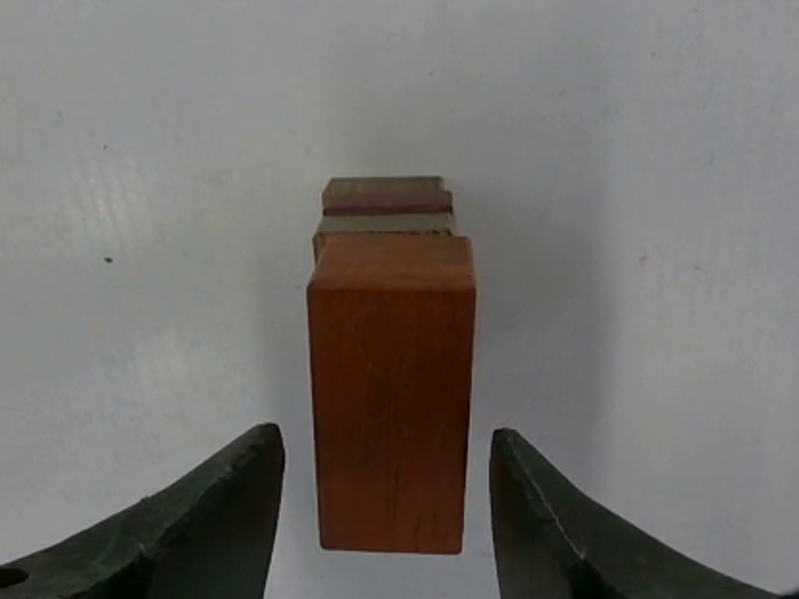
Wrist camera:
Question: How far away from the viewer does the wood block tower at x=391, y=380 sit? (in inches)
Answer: Approx. 5.6 in.

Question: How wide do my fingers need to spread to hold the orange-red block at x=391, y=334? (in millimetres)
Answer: Approx. 29 mm.

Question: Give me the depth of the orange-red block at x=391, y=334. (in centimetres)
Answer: Approx. 13.8 cm.

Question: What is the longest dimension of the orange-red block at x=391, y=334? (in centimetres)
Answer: Approx. 6.6 cm.

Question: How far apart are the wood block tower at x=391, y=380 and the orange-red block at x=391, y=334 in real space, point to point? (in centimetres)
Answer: Approx. 0.9 cm.

